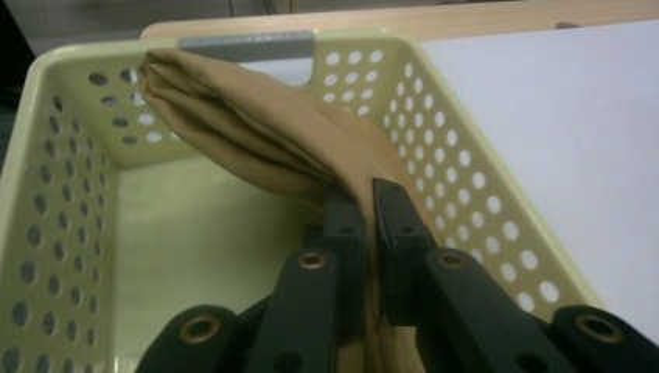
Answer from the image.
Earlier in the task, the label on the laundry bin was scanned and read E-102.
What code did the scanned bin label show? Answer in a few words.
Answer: E-102
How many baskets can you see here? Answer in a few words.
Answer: One basket
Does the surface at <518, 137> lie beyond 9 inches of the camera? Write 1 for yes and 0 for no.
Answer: 1
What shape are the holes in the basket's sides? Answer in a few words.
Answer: Round or oval
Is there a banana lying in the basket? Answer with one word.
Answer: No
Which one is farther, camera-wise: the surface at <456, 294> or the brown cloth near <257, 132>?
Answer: the brown cloth near <257, 132>
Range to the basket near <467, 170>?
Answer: 7.2 inches
